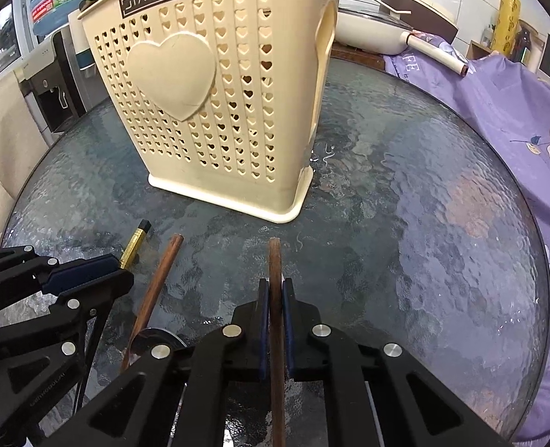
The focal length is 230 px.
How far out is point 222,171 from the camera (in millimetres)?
137

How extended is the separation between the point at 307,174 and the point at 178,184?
0.333 ft

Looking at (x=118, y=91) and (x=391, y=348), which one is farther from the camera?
(x=118, y=91)

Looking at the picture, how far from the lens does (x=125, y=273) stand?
11.7 cm

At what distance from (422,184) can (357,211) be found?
0.279 ft

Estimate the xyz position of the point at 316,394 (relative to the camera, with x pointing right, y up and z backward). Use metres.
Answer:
(0.022, -0.091, -0.097)

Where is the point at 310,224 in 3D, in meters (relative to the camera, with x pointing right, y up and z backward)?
(0.025, -0.001, -0.159)

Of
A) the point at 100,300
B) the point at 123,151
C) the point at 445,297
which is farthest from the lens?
the point at 123,151

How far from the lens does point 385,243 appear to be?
150 millimetres

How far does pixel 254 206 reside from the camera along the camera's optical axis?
157 mm

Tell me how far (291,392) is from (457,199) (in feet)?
0.723

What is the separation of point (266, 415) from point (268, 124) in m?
0.145

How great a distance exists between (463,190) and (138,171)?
332 mm

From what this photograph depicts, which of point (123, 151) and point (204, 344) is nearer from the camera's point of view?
point (204, 344)

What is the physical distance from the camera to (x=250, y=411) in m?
0.091

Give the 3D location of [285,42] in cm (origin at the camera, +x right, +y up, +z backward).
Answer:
(0.4, 6.3, -6.3)

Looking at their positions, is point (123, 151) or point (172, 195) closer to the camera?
point (172, 195)

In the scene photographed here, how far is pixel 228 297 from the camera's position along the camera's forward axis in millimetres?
130

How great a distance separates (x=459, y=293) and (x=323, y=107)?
0.811 ft

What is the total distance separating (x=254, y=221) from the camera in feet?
0.523

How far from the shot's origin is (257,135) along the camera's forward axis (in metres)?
0.106

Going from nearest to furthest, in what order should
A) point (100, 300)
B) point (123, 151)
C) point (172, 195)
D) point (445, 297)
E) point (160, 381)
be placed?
1. point (160, 381)
2. point (100, 300)
3. point (445, 297)
4. point (172, 195)
5. point (123, 151)

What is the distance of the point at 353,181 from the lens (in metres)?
0.184
